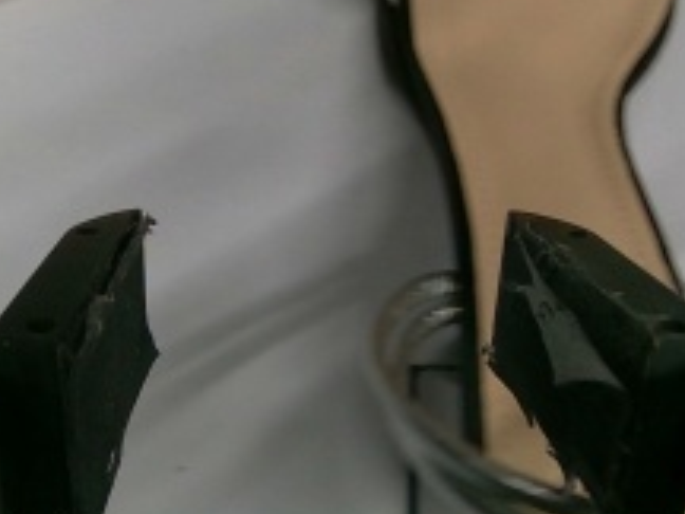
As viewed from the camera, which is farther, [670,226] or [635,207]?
[670,226]

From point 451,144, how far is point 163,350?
90mm

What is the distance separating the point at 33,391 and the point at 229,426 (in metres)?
0.113

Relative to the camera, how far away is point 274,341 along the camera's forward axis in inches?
7.23

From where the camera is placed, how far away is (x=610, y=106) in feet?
0.611

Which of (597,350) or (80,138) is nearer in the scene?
(597,350)

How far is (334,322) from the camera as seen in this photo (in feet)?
0.616

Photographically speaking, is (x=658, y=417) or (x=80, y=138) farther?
(x=80, y=138)

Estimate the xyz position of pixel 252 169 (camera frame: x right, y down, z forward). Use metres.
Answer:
(-0.026, -0.025, 0.191)

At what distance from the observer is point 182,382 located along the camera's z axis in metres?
0.177

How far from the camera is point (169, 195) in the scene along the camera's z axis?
0.185 meters

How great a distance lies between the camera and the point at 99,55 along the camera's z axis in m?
0.188

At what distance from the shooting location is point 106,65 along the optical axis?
188 millimetres

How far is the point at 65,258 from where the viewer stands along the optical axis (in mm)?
83

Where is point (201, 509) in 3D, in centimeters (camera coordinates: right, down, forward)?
(-3.6, 6.3, 17.2)

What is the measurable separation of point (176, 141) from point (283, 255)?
0.145ft

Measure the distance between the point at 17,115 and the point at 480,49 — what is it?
0.128m
